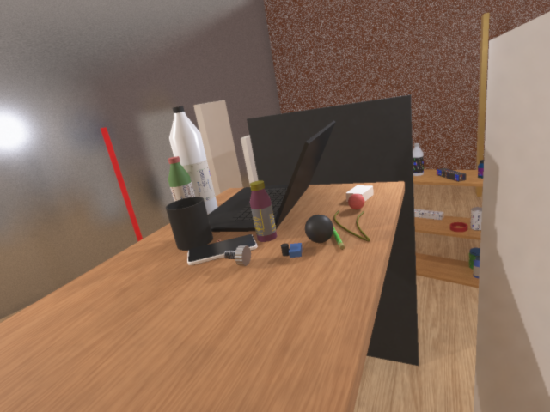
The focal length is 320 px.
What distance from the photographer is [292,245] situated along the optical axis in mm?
639

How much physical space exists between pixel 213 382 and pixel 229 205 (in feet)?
2.07

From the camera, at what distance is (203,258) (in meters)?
0.66

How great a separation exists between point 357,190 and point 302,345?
53.8 centimetres

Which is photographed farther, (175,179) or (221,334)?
(175,179)

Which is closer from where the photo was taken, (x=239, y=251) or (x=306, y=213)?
(x=239, y=251)

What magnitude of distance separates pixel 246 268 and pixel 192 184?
40.4 cm

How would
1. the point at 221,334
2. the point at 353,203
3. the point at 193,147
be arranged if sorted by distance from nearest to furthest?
the point at 221,334 < the point at 353,203 < the point at 193,147

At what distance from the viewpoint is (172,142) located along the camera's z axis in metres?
0.90

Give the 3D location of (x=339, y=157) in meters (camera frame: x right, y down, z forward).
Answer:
(0.250, -0.187, 1.247)

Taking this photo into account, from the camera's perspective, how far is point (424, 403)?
4.177ft

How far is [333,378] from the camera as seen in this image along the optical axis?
349 mm

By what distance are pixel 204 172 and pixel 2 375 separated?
0.61m

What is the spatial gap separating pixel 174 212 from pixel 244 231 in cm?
17.2

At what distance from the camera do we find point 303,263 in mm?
593

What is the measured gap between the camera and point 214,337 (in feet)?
1.45

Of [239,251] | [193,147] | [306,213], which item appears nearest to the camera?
[239,251]

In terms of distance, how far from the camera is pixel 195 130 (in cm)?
90.6

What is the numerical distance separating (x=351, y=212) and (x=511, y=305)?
354mm

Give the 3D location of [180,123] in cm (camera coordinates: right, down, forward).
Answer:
(-26.0, -22.7, 88.7)

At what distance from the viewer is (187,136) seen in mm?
884

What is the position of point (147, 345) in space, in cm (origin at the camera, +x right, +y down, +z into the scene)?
(-17.7, 19.4, 45.0)
